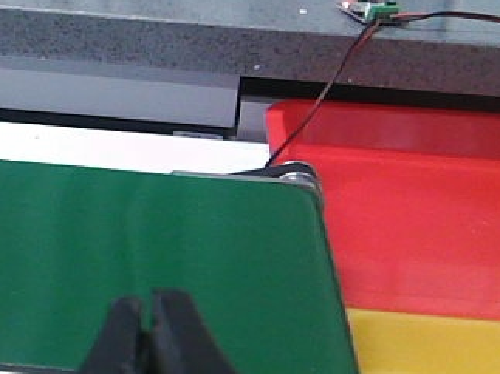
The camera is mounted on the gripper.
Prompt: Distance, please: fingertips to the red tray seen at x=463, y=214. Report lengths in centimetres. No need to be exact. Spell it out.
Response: Forty-five centimetres.

